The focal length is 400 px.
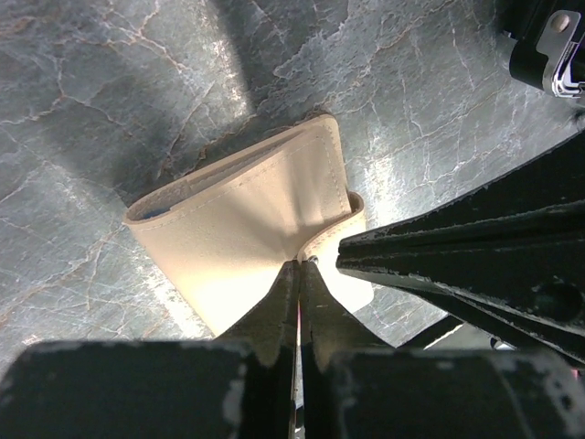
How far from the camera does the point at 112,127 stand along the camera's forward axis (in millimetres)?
116

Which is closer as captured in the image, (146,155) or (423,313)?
(146,155)

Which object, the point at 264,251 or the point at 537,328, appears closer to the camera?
the point at 537,328

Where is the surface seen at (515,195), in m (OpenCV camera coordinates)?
(0.051, -0.006, 0.089)

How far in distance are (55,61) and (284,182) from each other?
7.3 cm

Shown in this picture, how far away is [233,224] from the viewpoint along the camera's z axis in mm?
137

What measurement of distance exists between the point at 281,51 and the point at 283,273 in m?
0.070

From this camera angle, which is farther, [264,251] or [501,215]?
[264,251]

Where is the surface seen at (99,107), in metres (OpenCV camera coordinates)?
(-0.053, -0.031, 0.111)

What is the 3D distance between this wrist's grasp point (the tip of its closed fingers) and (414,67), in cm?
9.0

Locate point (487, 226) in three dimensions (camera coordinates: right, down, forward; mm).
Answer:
(47, 2, 94)

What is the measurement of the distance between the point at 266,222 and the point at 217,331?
58mm

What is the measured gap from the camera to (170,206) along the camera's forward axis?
5.22 inches

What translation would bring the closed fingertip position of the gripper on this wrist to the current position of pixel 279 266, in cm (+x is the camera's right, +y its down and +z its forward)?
(-0.8, -0.1, 0.4)

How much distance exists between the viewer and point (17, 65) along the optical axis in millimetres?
97

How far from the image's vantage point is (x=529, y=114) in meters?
0.205

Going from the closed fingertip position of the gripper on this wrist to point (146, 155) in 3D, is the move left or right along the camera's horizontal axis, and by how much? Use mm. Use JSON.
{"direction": "left", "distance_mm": 49}

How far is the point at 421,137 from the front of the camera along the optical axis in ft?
0.581

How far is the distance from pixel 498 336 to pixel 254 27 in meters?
0.123

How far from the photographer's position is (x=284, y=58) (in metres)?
0.127

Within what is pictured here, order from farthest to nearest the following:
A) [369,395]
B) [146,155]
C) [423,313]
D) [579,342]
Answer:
[423,313]
[146,155]
[579,342]
[369,395]

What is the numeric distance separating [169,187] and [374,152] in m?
0.086

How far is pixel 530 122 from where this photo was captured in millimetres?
208

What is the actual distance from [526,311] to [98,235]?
0.127 meters

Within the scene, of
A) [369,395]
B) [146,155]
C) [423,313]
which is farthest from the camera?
[423,313]

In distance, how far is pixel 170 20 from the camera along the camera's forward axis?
0.106 m

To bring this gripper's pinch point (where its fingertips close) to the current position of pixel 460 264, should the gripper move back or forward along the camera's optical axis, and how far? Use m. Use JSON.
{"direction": "back", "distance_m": 0.051}
